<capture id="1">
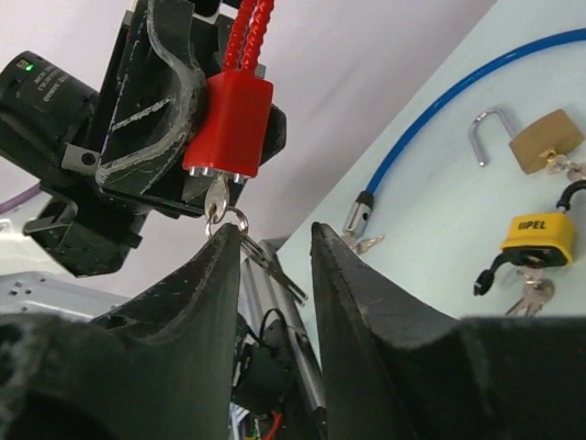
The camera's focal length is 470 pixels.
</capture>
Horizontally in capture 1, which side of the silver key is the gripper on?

left

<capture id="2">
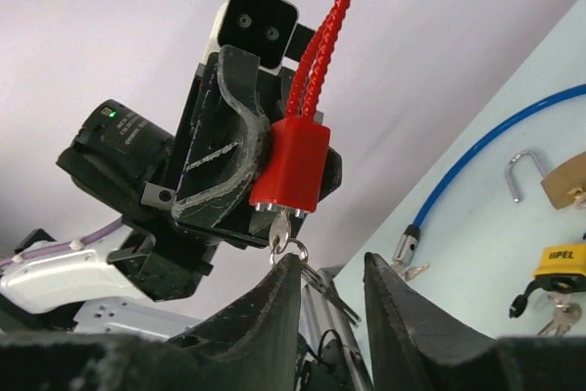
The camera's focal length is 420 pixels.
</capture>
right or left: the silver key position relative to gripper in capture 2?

right

